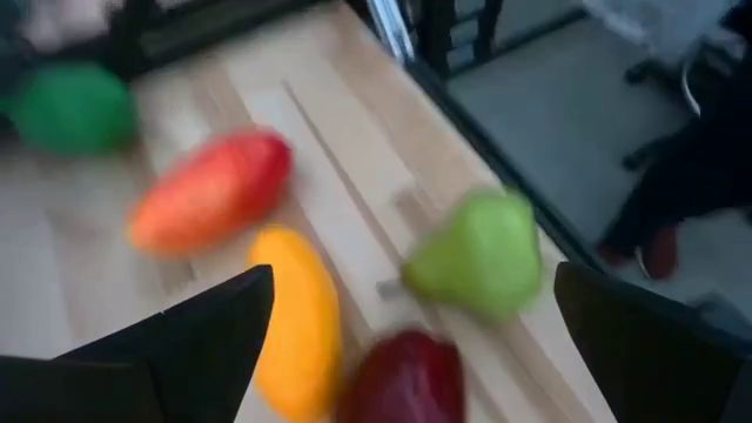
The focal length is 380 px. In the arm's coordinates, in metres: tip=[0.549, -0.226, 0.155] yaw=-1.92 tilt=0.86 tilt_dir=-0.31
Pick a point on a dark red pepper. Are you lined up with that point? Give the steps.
Dark red pepper: pixel (400, 378)
Where the gripper would land if it went straight down: (409, 347)
Offset right in the image: about -0.005 m
Offset up in the image: about -0.016 m
Image right, in the arm's axes = (cos(yaw), sin(yaw)) = (cos(-1.92), sin(-1.92)) = (-0.342, -0.940)
Image up, in the arm's axes = (-sin(yaw), cos(yaw)) = (0.940, -0.342)
Move = offset right * image right + offset up * image up = -0.005 * (-0.342, -0.940) + (-0.016) * (0.940, -0.342) = (-0.013, 0.010) m
Goal = tip + move = (0.549, -0.226) + (-0.013, 0.010) = (0.536, -0.216) m
Length of the move = sqrt((-0.013)^2 + 0.010^2) = 0.016 m
Lined up (within 0.02 m)? 0.016 < 0.02, so yes
